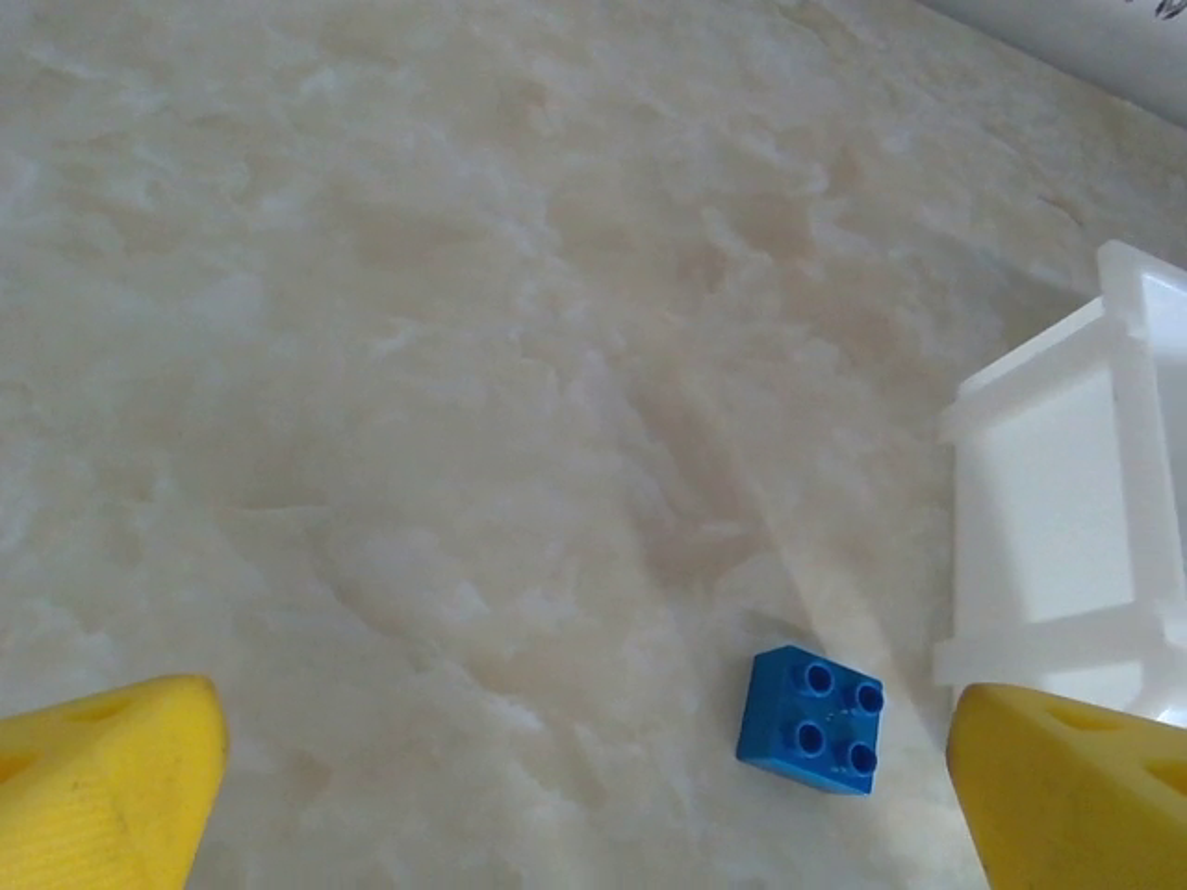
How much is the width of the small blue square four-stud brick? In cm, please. 3.8
